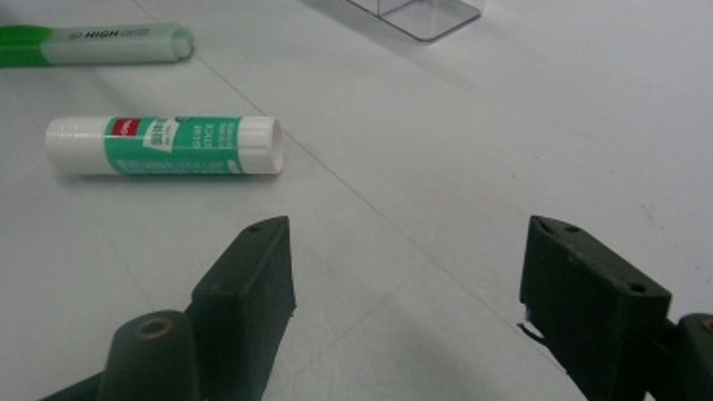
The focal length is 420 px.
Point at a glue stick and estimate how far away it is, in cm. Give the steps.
Pixel: (94, 144)
Edges: (164, 119), (164, 172)
Size in pixels = 172 - 119 = 53 px
Real size ~ 2.2 cm
Depth = focal length * real size / size in pixels = 420 * 2.2 / 53 = 17.4 cm
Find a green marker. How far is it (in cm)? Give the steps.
Pixel: (20, 46)
Edges: (82, 30), (83, 64)
Size in pixels = sqrt((83 - 82)**2 + (64 - 30)**2) = 34 px
Real size ~ 1.9 cm
Depth = focal length * real size / size in pixels = 420 * 1.9 / 34 = 23.5 cm
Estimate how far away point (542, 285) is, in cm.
9.2
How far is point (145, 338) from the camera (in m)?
0.064
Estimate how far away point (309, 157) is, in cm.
19.7
